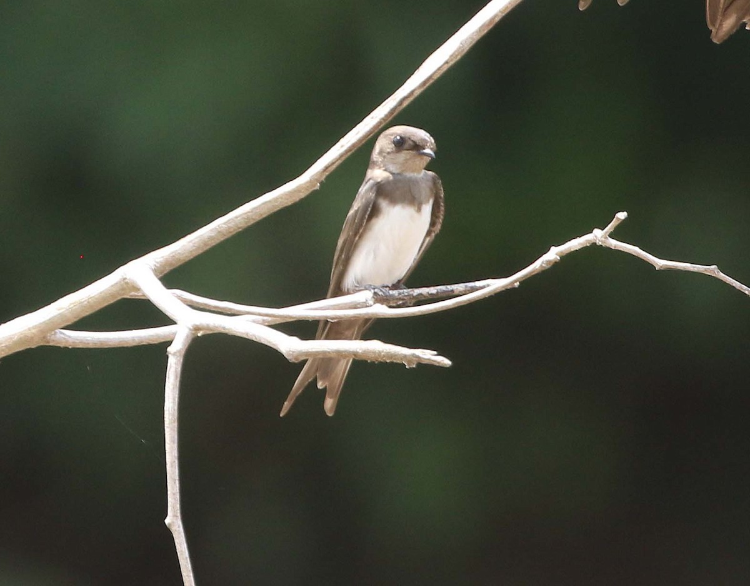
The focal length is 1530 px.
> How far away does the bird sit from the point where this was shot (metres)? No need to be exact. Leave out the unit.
0.60
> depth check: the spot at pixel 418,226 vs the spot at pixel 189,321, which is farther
spot at pixel 418,226
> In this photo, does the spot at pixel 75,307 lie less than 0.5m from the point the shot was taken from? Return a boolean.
true
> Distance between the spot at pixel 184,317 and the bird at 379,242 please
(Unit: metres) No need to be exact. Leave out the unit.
0.22
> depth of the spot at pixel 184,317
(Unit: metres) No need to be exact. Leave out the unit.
0.38
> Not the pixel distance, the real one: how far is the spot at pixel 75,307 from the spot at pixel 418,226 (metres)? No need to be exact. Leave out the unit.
0.21
